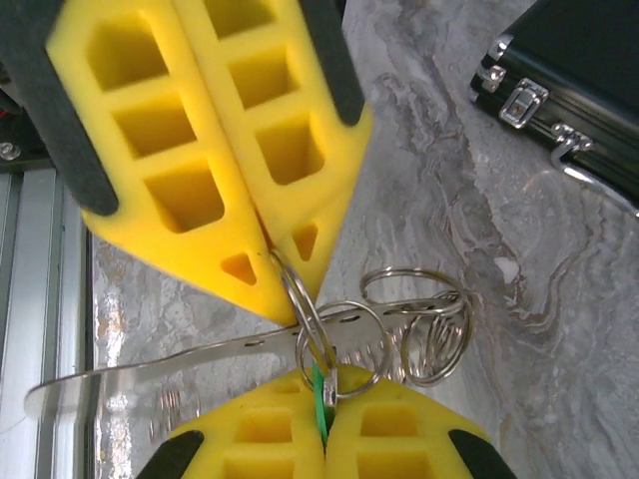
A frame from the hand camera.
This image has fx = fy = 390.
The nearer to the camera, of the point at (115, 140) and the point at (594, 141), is the point at (115, 140).
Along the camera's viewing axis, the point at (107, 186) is 60 millimetres out.
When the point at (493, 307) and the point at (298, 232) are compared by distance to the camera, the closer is the point at (298, 232).
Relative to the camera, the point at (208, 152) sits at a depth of 62 millimetres.
